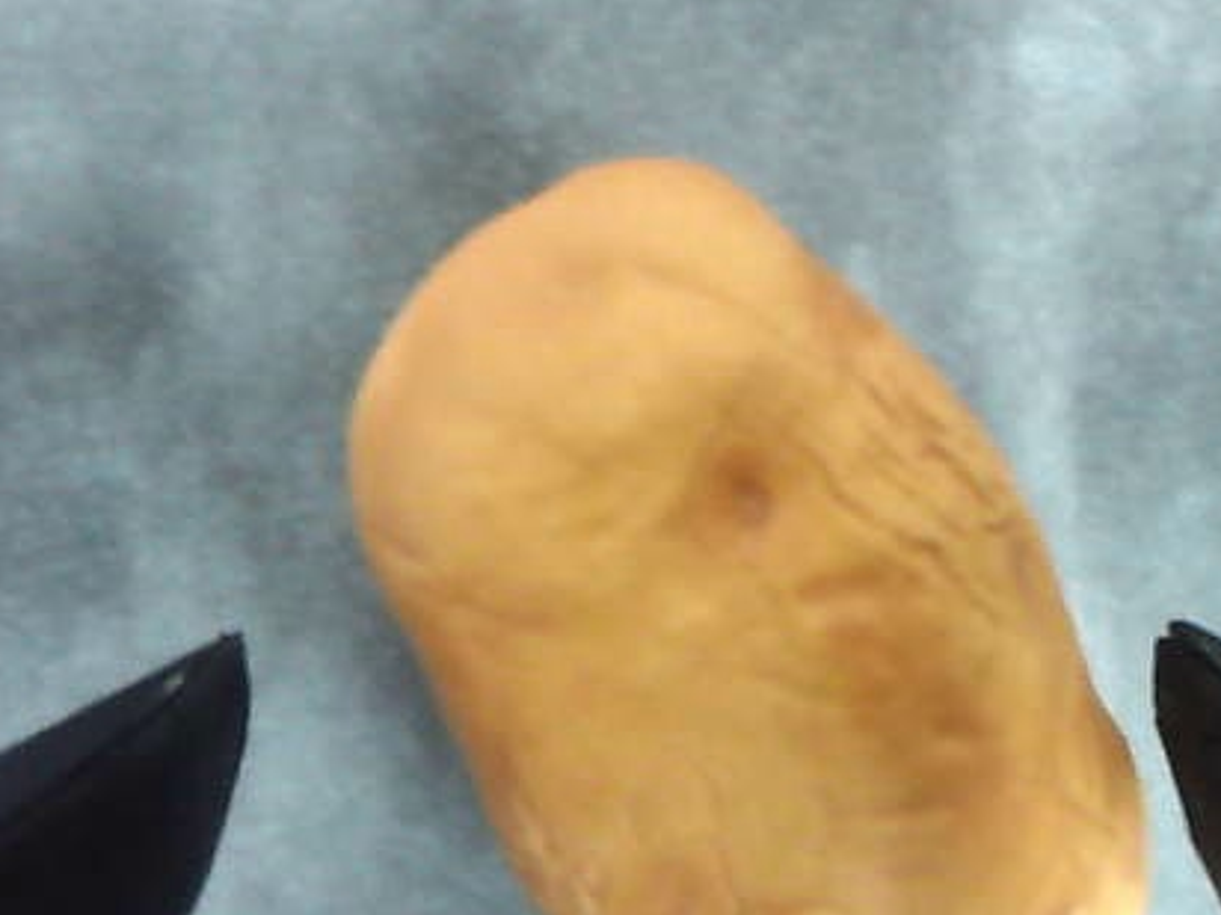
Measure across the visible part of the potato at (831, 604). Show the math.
Actual size ≈ 5.6 cm
Edge pixels: (474, 772), (1029, 512)
Size in pixels = √((1029 − 474)² + (772 − 512)²) = 613 px
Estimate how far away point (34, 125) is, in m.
0.156
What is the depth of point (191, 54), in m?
0.158
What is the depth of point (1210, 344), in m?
0.173
